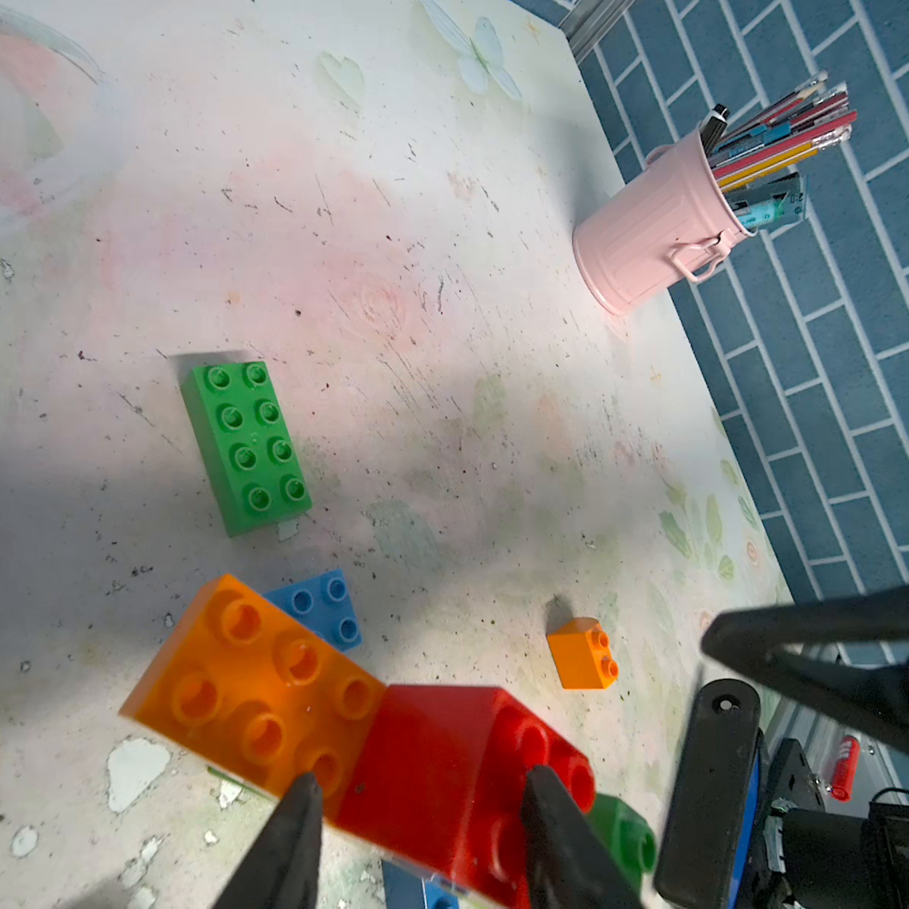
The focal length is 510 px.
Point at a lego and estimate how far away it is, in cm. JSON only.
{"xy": [233, 408], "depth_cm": 20.4}
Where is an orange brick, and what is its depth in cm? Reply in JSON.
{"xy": [586, 667], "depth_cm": 29.6}
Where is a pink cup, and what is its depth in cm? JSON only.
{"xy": [662, 232], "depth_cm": 41.1}
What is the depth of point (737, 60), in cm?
54.8
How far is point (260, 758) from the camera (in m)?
0.102
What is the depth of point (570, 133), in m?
0.521
